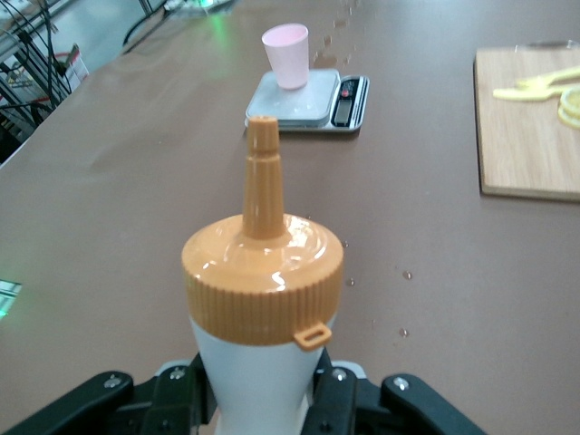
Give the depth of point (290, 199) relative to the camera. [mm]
518 mm
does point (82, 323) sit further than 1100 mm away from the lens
Nope
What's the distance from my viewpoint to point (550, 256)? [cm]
39.7 cm
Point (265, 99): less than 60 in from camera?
Yep
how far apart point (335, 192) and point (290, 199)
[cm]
6.7 cm
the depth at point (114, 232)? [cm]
54.0 cm
